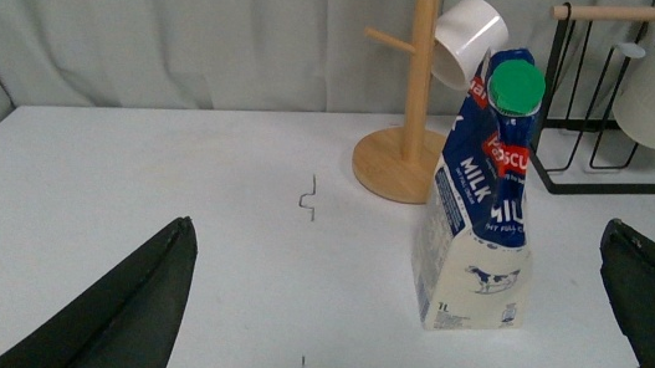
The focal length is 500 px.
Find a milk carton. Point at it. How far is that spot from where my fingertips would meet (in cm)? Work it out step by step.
Where the fingertips would meet: pixel (388, 223), depth ≈ 10.2 cm
Milk carton: pixel (472, 259), depth ≈ 31.8 cm
Ahead = object depth - fingertip depth = 31.8 - 10.2 = 21.6 cm
Right of the fingertips ≈ 7.3 cm
Down from the fingertips ≈ 6.9 cm
Straight-line distance = √(ahead² + right² + down²) = √(21.6² + 7.3² + 6.9²) = 23.8 cm
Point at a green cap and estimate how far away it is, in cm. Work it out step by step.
Pixel: (516, 86)
Opposite edges: (489, 87), (545, 87)
Apparent size = 545 - 489 = 56 px
Real size ≈ 3.1 cm
Depth = focal length · real size / apparent size = 500 · 3.1 / 56 = 27.7 cm
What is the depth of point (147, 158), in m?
0.55
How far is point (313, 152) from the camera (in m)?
0.57
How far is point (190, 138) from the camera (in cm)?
58.9
